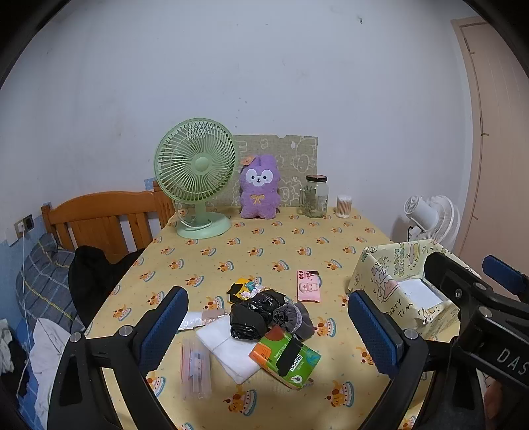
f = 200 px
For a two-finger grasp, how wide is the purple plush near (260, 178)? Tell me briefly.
About 12.4 centimetres, judging by the image.

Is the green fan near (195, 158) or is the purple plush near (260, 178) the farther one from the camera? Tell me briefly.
The purple plush is farther.

